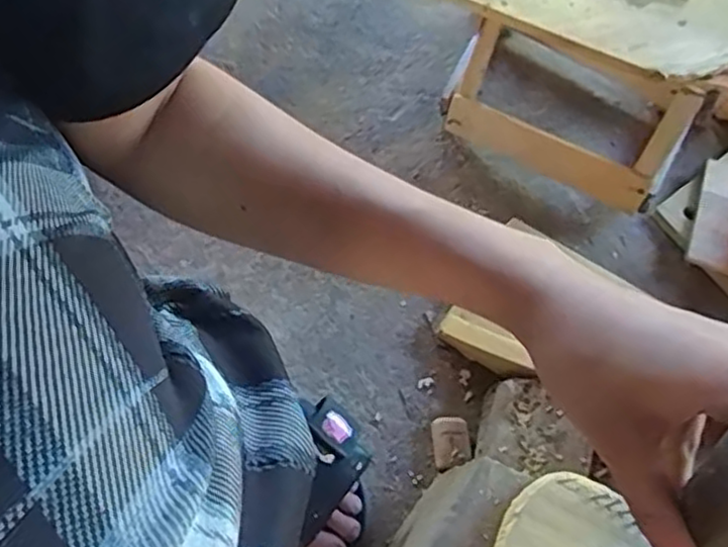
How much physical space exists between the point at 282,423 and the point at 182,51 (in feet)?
0.597

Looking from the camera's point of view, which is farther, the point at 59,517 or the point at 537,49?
the point at 537,49

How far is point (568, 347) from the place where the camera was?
11.08 inches

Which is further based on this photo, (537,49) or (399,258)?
(537,49)

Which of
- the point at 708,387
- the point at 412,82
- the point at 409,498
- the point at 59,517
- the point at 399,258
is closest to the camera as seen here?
the point at 59,517

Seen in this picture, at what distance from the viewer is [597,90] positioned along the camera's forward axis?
83.8cm

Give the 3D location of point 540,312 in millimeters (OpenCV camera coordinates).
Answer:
(70, 16, 288)

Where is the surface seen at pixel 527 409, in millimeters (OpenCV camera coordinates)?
(136, 116, 598)

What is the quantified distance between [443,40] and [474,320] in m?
0.354

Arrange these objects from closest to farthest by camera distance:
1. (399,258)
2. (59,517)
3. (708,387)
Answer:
(59,517) < (708,387) < (399,258)

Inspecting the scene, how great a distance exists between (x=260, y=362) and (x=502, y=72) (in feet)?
2.060

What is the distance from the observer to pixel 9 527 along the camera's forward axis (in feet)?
0.409

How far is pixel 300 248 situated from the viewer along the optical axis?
338mm

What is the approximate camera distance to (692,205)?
756mm

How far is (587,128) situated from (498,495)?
48.5 centimetres

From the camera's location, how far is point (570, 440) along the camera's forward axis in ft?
1.880

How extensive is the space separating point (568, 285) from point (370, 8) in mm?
634

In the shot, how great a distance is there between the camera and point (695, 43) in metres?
0.612

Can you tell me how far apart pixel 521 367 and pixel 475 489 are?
0.614 feet

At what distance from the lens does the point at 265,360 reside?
0.276 metres

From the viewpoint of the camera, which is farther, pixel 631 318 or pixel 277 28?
pixel 277 28

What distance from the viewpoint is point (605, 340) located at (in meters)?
0.275

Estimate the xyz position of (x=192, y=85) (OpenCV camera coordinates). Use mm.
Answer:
(-86, -93, 340)
